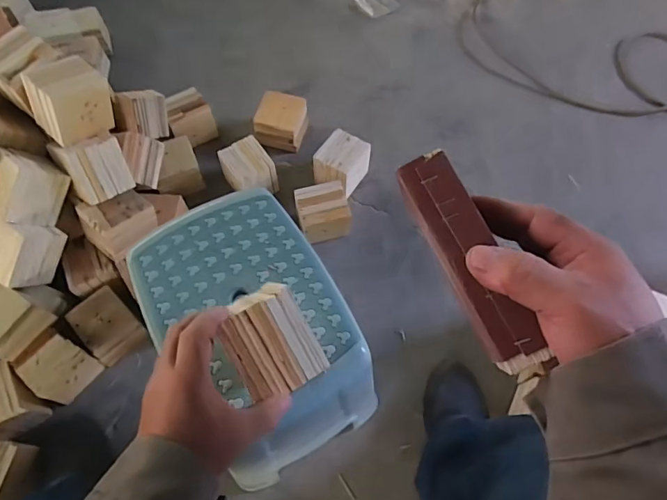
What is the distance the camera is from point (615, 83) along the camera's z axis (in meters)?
1.163

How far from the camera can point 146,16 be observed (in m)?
1.405

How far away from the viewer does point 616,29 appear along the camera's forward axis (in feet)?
3.927

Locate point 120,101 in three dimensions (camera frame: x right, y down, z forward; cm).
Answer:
(-44.0, -30.7, 96.1)

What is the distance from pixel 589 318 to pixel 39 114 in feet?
2.780

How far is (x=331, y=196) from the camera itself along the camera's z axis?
90.1 centimetres

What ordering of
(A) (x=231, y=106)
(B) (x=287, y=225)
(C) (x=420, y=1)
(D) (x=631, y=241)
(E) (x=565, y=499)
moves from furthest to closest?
(C) (x=420, y=1) > (A) (x=231, y=106) > (D) (x=631, y=241) > (B) (x=287, y=225) > (E) (x=565, y=499)

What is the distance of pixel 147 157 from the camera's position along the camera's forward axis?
91.0 centimetres

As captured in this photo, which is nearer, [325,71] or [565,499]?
[565,499]

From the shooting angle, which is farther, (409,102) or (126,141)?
(409,102)

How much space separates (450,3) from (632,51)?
0.494 meters

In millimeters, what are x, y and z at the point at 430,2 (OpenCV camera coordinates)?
(273, -697, 1309)

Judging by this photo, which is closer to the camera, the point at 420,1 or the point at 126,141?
the point at 126,141

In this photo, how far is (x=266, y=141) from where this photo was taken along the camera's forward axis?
40.47 inches

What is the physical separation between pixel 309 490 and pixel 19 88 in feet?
2.584

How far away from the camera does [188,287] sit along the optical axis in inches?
22.91

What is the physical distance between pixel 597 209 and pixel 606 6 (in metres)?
0.595

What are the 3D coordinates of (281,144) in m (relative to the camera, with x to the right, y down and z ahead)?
(-0.115, -0.233, 1.028)

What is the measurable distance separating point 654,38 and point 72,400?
5.006 feet

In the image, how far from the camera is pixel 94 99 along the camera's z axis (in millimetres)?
760

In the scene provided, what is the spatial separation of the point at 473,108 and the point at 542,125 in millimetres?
161

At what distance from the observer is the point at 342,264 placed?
3.193ft

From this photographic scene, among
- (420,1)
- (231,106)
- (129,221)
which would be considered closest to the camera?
(129,221)
